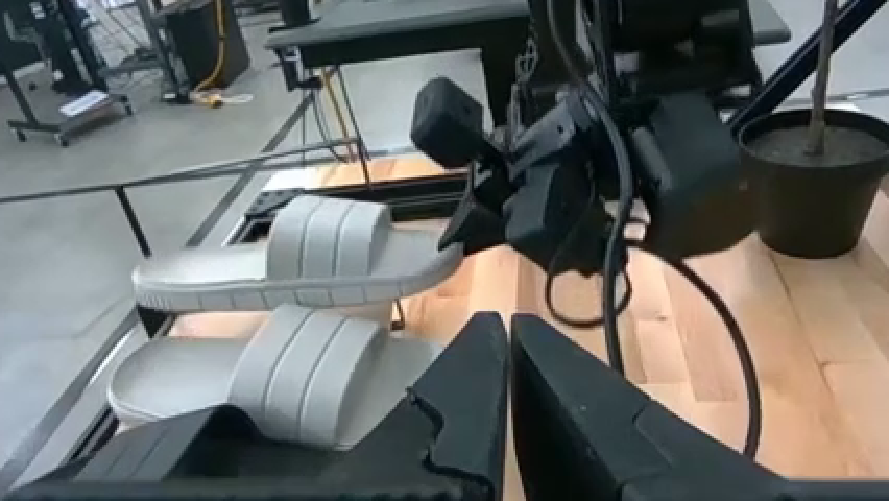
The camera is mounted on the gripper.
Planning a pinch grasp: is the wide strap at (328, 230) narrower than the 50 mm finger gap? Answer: no
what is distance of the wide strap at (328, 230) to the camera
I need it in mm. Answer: Depth: 479 mm.
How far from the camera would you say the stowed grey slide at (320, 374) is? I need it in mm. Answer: Maybe 414 mm.
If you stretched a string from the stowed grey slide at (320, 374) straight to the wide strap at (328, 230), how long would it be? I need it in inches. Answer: Around 4.3 in, point to point.
